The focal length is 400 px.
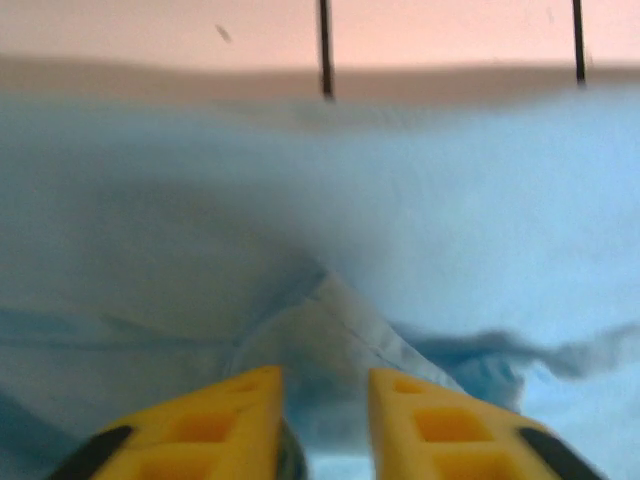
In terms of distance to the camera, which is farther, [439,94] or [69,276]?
[439,94]

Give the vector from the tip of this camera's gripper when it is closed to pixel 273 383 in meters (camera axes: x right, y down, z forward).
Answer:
(-0.011, -0.005, -0.011)

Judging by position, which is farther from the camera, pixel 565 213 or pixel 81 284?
pixel 565 213

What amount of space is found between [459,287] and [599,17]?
0.390 feet

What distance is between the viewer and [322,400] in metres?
0.108

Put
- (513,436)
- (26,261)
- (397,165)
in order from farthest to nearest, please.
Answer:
(397,165), (26,261), (513,436)

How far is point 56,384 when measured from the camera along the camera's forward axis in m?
0.108

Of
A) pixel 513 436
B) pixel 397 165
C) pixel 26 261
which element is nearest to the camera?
pixel 513 436

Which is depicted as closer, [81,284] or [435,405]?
[435,405]

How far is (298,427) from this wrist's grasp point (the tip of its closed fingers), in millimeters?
22

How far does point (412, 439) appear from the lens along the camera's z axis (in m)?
0.061

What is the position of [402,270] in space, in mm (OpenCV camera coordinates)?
(27, 9, 128)

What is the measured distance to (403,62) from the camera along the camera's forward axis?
13.3 cm

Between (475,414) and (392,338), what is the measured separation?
47 mm

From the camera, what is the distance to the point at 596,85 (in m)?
0.149

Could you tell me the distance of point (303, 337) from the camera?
0.108 metres

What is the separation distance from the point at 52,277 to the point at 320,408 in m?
0.083

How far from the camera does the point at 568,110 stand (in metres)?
0.147

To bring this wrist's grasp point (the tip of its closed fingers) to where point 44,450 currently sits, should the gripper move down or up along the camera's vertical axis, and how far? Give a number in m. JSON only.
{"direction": "down", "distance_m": 0.023}

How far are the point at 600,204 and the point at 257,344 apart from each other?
0.137m

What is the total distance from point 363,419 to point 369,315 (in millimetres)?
28

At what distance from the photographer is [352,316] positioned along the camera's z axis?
0.112 meters

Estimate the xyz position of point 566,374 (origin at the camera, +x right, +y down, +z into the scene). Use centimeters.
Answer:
(9.1, 4.8, 14.3)

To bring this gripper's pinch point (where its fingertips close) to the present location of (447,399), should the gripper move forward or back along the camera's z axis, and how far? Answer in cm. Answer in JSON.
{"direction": "back", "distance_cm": 2.0}

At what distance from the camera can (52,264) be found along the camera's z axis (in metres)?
0.109

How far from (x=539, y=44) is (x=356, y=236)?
0.102 m

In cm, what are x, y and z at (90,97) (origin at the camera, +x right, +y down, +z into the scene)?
(-6.5, -4.2, 11.3)
